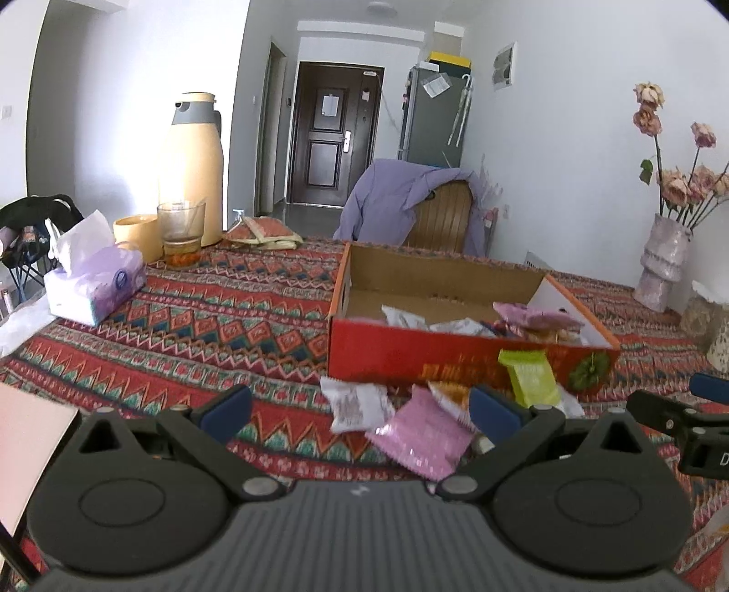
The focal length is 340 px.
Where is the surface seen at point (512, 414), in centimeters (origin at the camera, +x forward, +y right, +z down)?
(10.1, 5.0, 3.6)

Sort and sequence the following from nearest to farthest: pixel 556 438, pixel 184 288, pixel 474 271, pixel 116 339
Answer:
pixel 556 438
pixel 116 339
pixel 184 288
pixel 474 271

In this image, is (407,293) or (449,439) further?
(407,293)

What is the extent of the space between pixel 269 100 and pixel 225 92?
1350 millimetres

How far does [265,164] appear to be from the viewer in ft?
11.921

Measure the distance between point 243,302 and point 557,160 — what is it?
156.7cm

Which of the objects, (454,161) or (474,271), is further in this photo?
(454,161)

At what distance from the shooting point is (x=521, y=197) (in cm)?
171.0

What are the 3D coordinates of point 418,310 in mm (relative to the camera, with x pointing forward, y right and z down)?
(484, 81, 10)

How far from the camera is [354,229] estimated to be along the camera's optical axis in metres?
1.303

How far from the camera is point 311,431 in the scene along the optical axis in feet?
0.857

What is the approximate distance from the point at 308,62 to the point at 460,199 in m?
4.067

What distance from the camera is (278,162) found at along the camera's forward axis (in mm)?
4006

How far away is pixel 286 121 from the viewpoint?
396.6 cm

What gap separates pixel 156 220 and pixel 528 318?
0.586 meters

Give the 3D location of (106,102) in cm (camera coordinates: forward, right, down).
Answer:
(205.8, -235.4, -186.2)

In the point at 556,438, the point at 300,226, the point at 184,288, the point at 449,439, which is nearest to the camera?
the point at 556,438

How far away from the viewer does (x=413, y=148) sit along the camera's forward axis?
288.4 centimetres

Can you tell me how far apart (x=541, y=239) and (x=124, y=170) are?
3311 mm

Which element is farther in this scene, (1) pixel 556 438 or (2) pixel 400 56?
(2) pixel 400 56

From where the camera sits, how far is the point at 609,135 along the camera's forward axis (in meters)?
0.928

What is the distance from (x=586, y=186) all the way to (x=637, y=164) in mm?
326

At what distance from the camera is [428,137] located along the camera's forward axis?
2.826m
